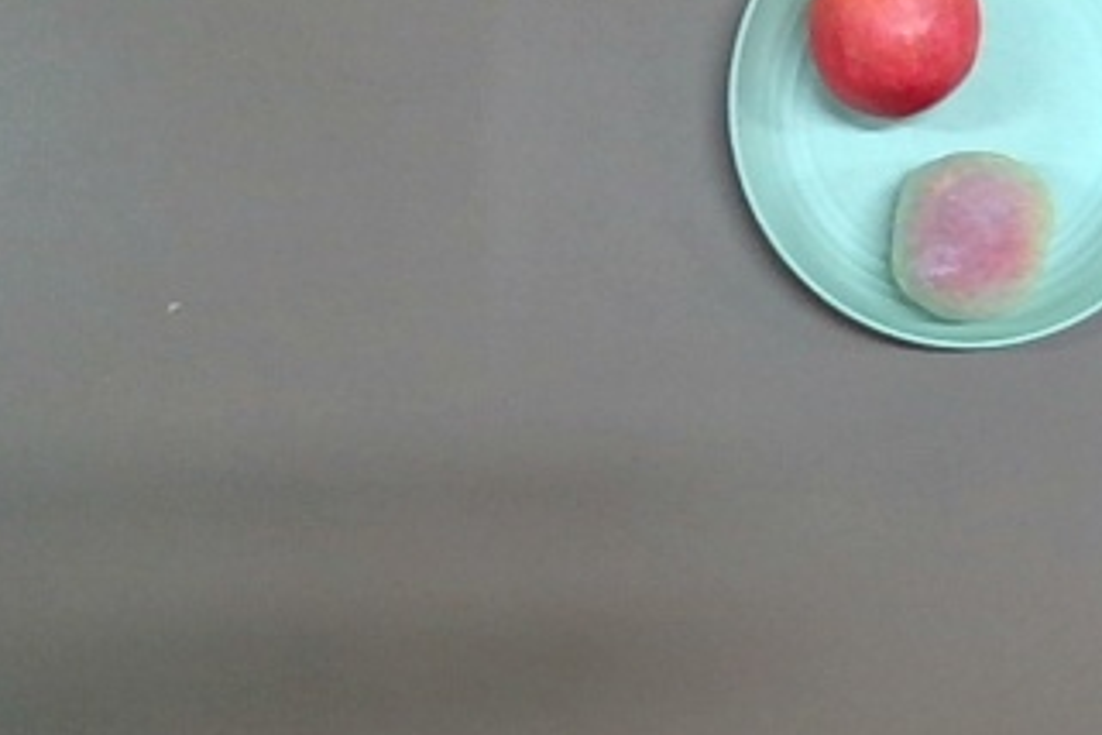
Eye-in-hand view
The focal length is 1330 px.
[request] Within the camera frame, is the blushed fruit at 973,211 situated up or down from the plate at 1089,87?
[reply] down
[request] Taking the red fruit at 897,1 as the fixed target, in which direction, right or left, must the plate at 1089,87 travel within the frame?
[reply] left
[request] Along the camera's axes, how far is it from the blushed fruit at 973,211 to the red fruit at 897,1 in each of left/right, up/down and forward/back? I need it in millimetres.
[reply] left: 34 millimeters, up: 86 millimeters, back: 15 millimeters
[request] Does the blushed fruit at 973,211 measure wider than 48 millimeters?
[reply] yes
